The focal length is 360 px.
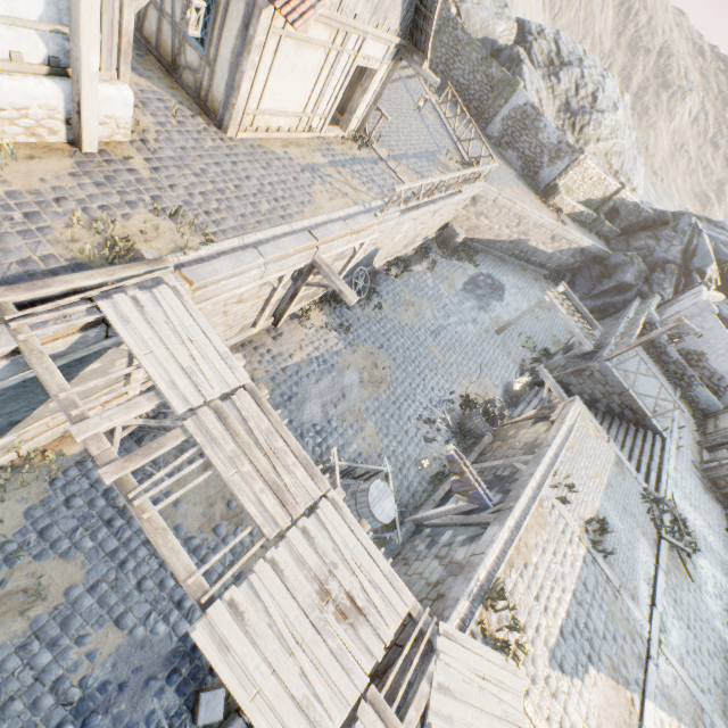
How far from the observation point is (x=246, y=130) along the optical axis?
9.29m

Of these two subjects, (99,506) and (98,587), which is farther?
(99,506)

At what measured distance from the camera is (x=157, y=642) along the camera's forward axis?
6.36 metres

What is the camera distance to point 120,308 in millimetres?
5273

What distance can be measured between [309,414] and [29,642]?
6571mm

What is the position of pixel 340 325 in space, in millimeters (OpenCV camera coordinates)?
(-798, -1305, 12461)

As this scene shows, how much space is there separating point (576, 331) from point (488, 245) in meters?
8.89

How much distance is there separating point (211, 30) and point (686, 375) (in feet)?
80.1

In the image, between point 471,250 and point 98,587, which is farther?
point 471,250

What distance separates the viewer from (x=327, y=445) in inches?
397

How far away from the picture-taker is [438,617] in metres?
6.00

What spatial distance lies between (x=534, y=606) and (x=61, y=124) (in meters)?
12.1

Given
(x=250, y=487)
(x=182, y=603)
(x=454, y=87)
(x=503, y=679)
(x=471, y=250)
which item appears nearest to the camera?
(x=250, y=487)

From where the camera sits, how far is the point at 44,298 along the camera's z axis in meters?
5.00

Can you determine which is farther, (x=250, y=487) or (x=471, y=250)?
(x=471, y=250)

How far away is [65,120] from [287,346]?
6643 mm

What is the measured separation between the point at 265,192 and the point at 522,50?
2875 centimetres

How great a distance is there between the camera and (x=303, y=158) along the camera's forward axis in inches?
413

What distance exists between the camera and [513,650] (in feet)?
20.5

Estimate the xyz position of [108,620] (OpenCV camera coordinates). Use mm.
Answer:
(-4324, 4344, 6164)

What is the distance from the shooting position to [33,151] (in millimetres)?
6039

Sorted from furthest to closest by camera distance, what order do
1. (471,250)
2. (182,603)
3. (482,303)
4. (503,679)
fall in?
(471,250)
(482,303)
(182,603)
(503,679)

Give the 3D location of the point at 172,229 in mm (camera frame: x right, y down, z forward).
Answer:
(-3569, -2510, 6777)
